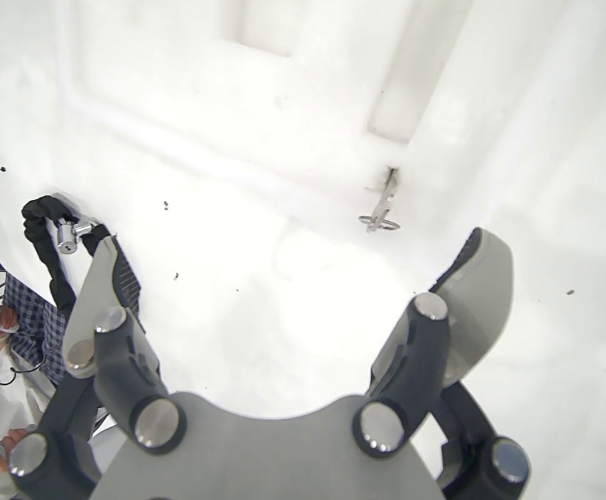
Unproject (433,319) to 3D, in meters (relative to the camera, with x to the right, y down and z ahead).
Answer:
(0.035, 0.018, 0.083)

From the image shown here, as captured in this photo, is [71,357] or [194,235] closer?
[71,357]

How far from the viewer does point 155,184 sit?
0.870 feet

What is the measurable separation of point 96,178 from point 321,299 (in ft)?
0.882

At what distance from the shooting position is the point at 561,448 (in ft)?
0.756

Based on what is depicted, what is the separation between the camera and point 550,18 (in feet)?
0.344

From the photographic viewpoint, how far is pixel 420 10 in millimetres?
120

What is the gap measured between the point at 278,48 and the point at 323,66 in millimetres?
27

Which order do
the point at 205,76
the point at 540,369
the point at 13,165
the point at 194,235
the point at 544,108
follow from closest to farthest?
1. the point at 544,108
2. the point at 205,76
3. the point at 540,369
4. the point at 194,235
5. the point at 13,165

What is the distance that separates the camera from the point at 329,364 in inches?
11.21

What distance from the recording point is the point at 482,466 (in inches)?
2.77

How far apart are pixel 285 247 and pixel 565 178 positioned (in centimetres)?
18.1

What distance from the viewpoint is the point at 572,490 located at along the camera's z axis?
0.803ft

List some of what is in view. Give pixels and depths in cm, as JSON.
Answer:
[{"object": "key", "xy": [381, 212], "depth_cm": 16.4}]

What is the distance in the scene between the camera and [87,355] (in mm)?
78

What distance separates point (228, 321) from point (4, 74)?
38.5 centimetres

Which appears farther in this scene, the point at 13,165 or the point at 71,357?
the point at 13,165

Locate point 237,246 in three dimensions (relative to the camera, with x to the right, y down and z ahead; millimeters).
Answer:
(-60, -3, 262)
